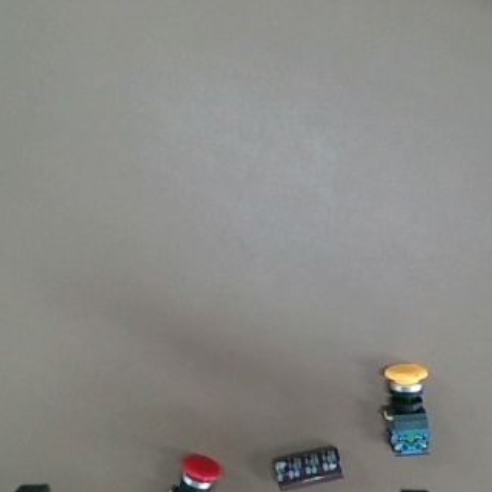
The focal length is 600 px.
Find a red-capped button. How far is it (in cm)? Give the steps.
Location: (199, 469)
Edges: (183, 460), (219, 478)
Size in the image = sqrt((219 - 183)^2 + (478 - 460)^2) = 40 px
Real size ≈ 3.8 cm
Distance = focal length * real size / size in the image = 600 * 3.8 / 40 = 57.0 cm
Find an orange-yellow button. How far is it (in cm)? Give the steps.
Location: (405, 374)
Edges: (383, 374), (428, 374)
Size in the image = 428 - 383 = 45 px
Real size ≈ 4.0 cm
Distance = focal length * real size / size in the image = 600 * 4.0 / 45 = 53.3 cm
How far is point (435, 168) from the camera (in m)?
0.552
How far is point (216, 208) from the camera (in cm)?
55.9
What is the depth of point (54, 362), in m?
0.574
